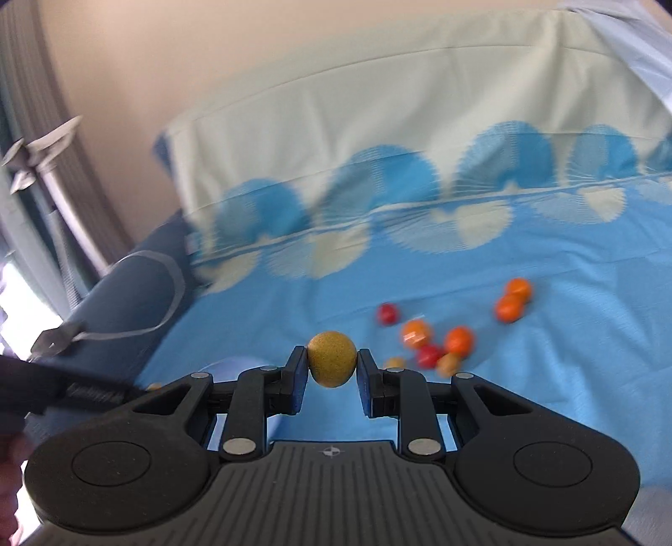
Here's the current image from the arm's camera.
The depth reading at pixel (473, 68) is 49 centimeters.
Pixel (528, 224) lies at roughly 49 centimeters from the camera.
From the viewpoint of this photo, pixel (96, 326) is 45 centimeters away.
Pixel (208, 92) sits 71 centimeters from the camera.
